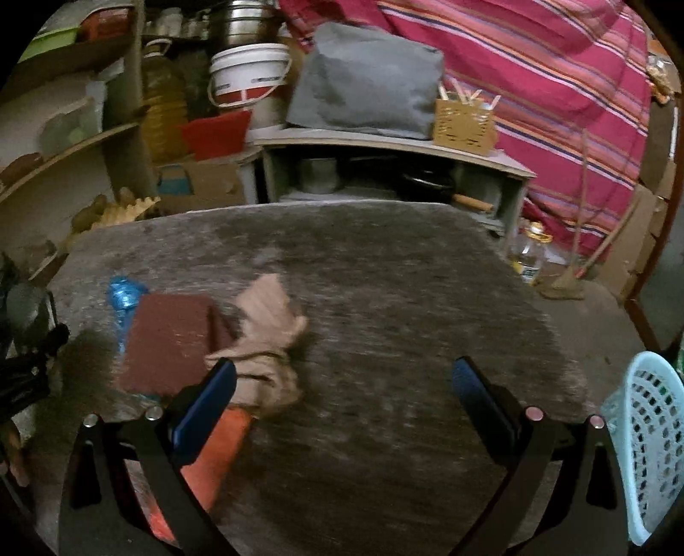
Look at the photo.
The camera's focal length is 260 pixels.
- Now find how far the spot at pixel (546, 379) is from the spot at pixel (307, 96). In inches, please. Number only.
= 36
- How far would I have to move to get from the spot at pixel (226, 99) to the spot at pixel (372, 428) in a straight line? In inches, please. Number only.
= 39
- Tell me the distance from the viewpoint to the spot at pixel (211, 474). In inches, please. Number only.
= 4
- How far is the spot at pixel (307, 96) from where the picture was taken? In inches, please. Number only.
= 28
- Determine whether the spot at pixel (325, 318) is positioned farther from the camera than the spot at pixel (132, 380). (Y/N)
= Y
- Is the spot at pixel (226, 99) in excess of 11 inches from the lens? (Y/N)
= Y
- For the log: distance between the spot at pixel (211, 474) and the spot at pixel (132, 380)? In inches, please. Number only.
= 3
